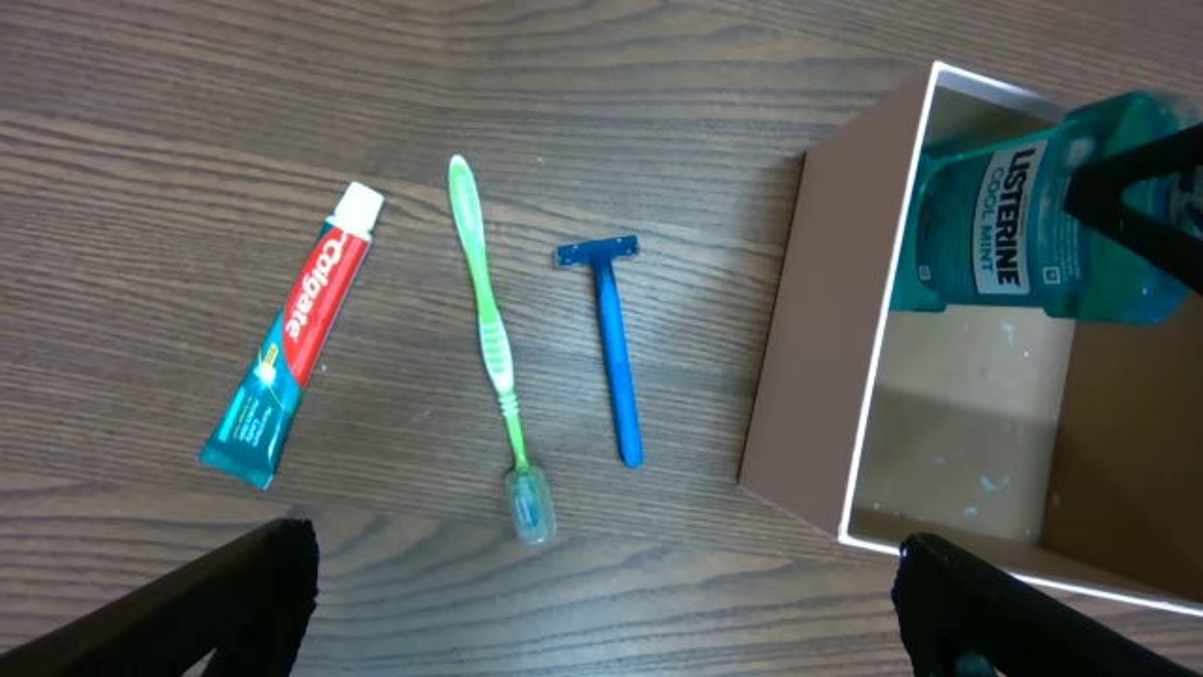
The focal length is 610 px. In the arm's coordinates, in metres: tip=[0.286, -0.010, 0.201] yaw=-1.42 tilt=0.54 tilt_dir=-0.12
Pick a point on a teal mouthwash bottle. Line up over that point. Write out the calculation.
Teal mouthwash bottle: pixel (1000, 251)
Going straight down, the gripper lands at: (533, 432)
Offset right in the image ≈ 0.159 m
Offset up in the image ≈ 0.075 m
Image right, in the arm's axes = (cos(yaw), sin(yaw)) = (cos(-1.42), sin(-1.42)) = (0.150, -0.989)
Image up, in the arm's axes = (-sin(yaw), cos(yaw)) = (0.989, 0.150)
Move = offset right × image right + offset up × image up = 0.159 × (0.150, -0.989) + 0.075 × (0.989, 0.150) = (0.098, -0.146) m
Goal = tip + move = (0.286, -0.010) + (0.098, -0.146) = (0.384, -0.156) m
Distance to move = √(0.098² + (-0.146)²) = 0.176 m
Lined up to begin with (within 0.02 m)? 0.176 ≥ 0.02, so no
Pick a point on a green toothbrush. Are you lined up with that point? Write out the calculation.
Green toothbrush: pixel (529, 489)
Going straight down, the gripper lands at: (533, 432)
Offset right in the image ≈ -0.003 m
Offset up in the image ≈ -0.024 m
Image right, in the arm's axes = (cos(yaw), sin(yaw)) = (cos(-1.42), sin(-1.42)) = (0.150, -0.989)
Image up, in the arm's axes = (-sin(yaw), cos(yaw)) = (0.989, 0.150)
Move = offset right × image right + offset up × image up = -0.003 × (0.150, -0.989) + (-0.024) × (0.989, 0.150) = (-0.024, -0.001) m
Goal = tip + move = (0.286, -0.010) + (-0.024, -0.001) = (0.262, -0.011) m
Distance to move = √((-0.024)² + (-0.001)²) = 0.024 m
Lined up (within 0.02 m)? 0.024 ≥ 0.02, so no
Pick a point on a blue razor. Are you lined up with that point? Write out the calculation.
Blue razor: pixel (598, 252)
Going straight down, the gripper lands at: (533, 432)
Offset right in the image ≈ 0.030 m
Offset up in the image ≈ 0.089 m
Image right, in the arm's axes = (cos(yaw), sin(yaw)) = (cos(-1.42), sin(-1.42)) = (0.150, -0.989)
Image up, in the arm's axes = (-sin(yaw), cos(yaw)) = (0.989, 0.150)
Move = offset right × image right + offset up × image up = 0.030 × (0.150, -0.989) + 0.089 × (0.989, 0.150) = (0.093, -0.016) m
Goal = tip + move = (0.286, -0.010) + (0.093, -0.016) = (0.379, -0.026) m
Distance to move = √(0.093² + (-0.016)²) = 0.094 m
Lined up (within 0.02 m)? 0.094 ≥ 0.02, so no
